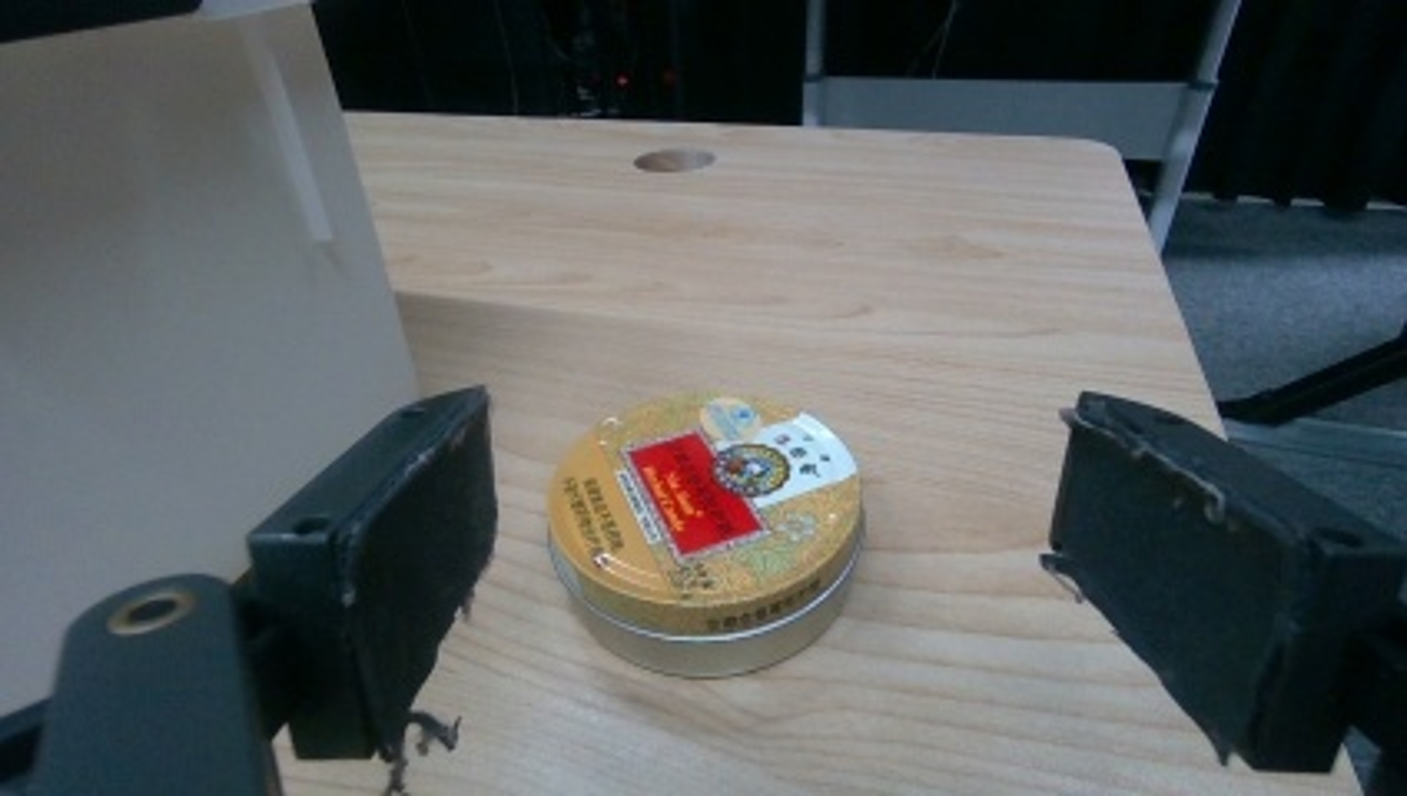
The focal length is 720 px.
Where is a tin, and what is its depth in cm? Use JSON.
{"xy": [705, 512], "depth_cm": 15.7}
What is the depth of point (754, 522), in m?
0.154
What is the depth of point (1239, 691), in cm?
6.9
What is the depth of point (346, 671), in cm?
6.5
